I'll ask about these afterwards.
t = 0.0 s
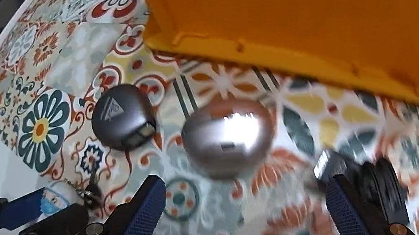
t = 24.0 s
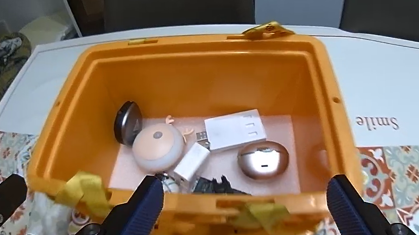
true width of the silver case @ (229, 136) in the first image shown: 62 mm
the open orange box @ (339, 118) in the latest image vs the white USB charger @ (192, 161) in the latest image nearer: the open orange box
